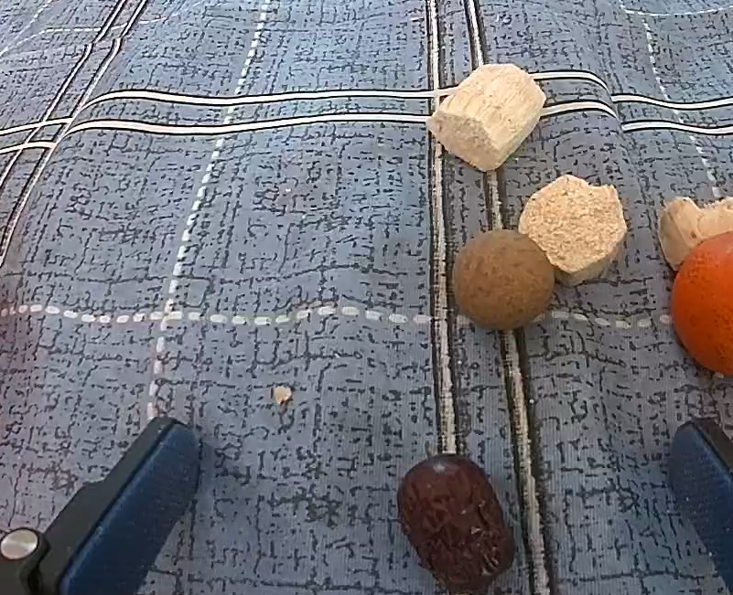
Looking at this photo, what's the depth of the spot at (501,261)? 0.116 m
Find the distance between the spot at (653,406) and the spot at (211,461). 0.097 m
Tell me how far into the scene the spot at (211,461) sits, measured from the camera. 0.115 m
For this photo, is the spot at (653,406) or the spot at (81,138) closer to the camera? the spot at (653,406)
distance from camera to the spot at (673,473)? 0.098 m
